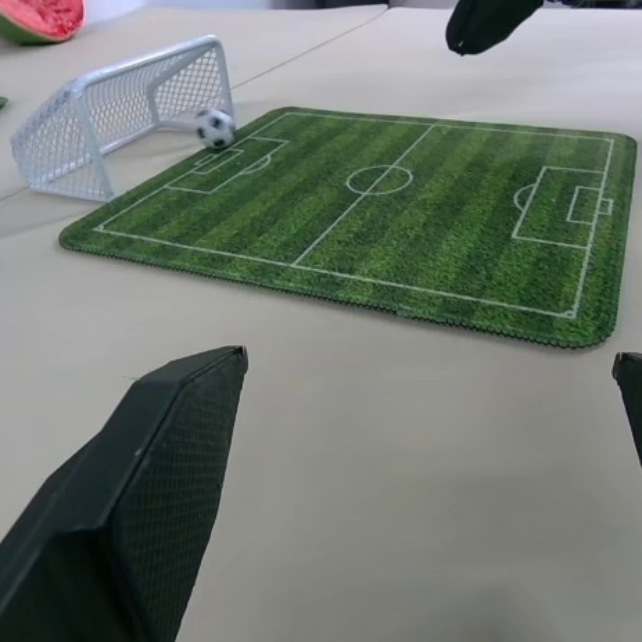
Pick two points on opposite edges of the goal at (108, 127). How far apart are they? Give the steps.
True size: about 12.9 cm
Edge pixels: (28, 182), (222, 52)
Apparent size = sqrt((222 - 28)^2 + (182 - 52)^2) = 234 px
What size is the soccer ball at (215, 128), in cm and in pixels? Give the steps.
True size: about 2.3 cm
Edge pixels: (215, 110), (215, 149)
Apparent size = 149 - 110 = 39 px
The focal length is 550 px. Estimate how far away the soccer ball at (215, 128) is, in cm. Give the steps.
Distance = focal length * true size / apparent size = 550 * 2.3 / 39 = 32.4 cm
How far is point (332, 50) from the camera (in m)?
0.53
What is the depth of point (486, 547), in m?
0.12
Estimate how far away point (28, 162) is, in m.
0.28
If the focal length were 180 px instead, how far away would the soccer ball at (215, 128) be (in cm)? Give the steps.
Distance = focal length * true size / apparent size = 180 * 2.3 / 39 = 10.6 cm
